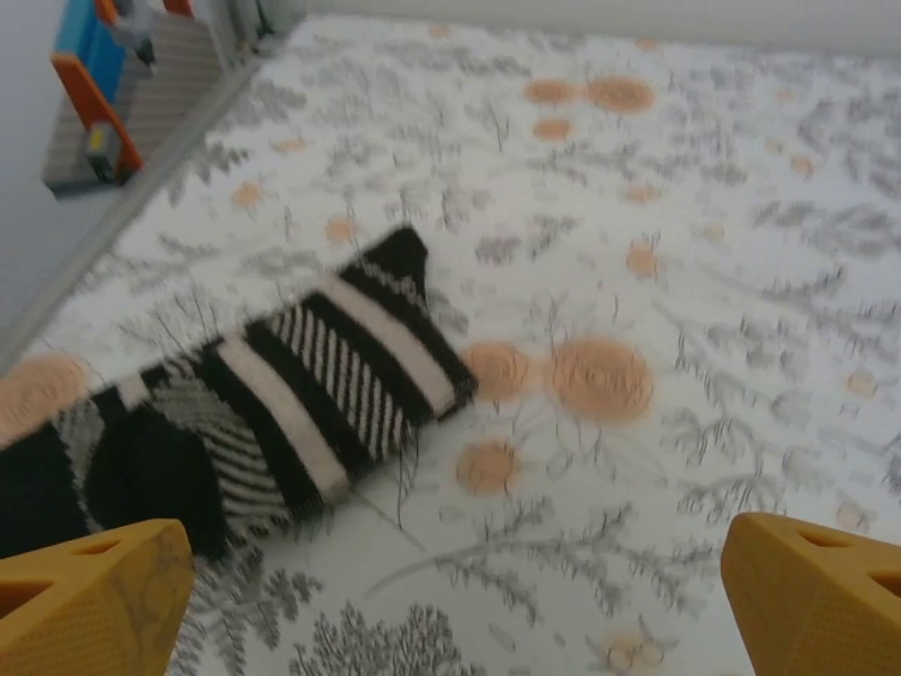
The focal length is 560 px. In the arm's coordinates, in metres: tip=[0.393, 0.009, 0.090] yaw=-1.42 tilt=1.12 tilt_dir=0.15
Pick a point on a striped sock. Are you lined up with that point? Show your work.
Striped sock: pixel (254, 407)
Going straight down, the gripper lands at: (460, 640)
Error right in the image: about -0.070 m
Error up in the image: about 0.071 m
Image right, in the arm's axes = (cos(yaw), sin(yaw)) = (cos(-1.42), sin(-1.42)) = (0.150, -0.989)
Image up, in the arm's axes = (-sin(yaw), cos(yaw)) = (0.989, 0.150)
Move = error right * image right + error up * image up = -0.070 * (0.150, -0.989) + 0.071 * (0.989, 0.150) = (0.060, 0.080) m
New position = tip + move = (0.393, 0.009) + (0.060, 0.080) = (0.453, 0.089) m
Length of the move = sqrt(0.060^2 + 0.080^2) = 0.100 m
Lined up (within 0.02 m)? 0.100 >= 0.02, so no
